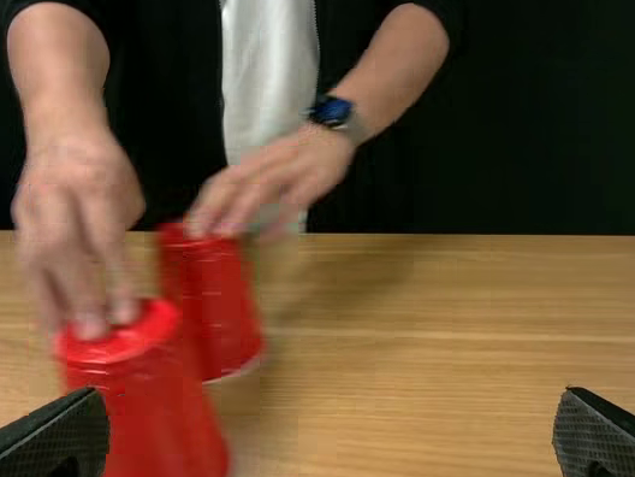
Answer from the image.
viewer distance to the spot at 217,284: 0.355m
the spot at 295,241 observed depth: 0.623m
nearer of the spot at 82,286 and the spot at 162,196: the spot at 82,286
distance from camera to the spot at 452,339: 0.412m
